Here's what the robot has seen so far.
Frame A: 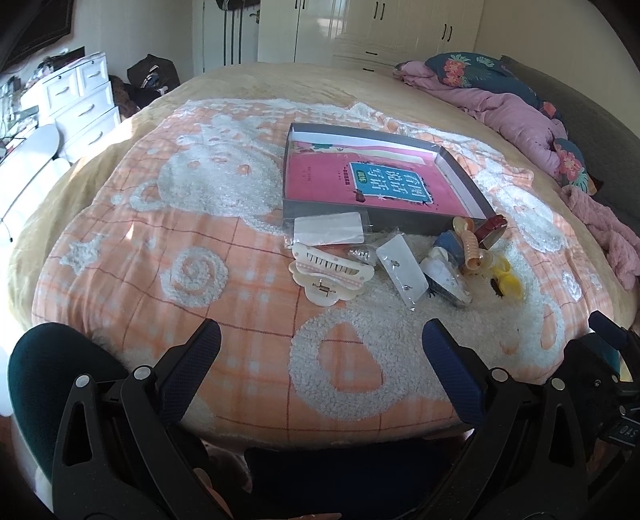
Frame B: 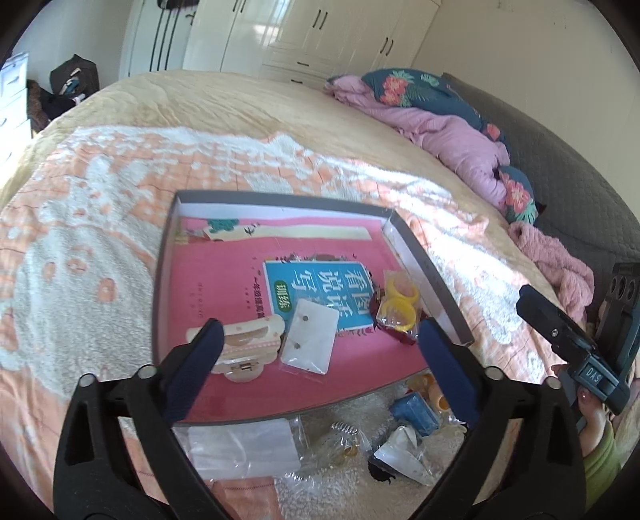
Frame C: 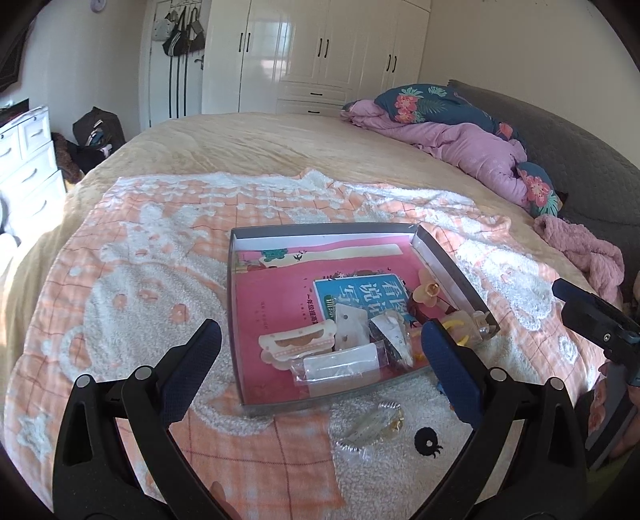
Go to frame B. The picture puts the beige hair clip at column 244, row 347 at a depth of 16.2 centimetres.
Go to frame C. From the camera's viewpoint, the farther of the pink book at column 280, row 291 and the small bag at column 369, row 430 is the pink book.
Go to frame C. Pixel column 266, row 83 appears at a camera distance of 201.5 centimetres.
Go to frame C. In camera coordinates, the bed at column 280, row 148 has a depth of 77.2 centimetres.
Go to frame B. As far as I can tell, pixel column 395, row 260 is 33.7 centimetres from the camera.
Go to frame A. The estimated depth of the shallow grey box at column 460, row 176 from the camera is 37.7 centimetres.
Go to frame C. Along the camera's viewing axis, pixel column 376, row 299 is 29.8 centimetres out.
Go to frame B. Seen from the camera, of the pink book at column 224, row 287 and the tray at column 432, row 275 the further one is the tray.
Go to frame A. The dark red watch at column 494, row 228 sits 24.1 centimetres from the camera.
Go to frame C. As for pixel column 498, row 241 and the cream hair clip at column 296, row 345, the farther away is pixel column 498, row 241.
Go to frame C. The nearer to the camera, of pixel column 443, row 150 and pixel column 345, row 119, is pixel column 443, row 150.
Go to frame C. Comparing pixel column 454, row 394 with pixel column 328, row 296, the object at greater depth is pixel column 328, row 296.
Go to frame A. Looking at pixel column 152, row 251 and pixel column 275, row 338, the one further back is pixel column 152, row 251.
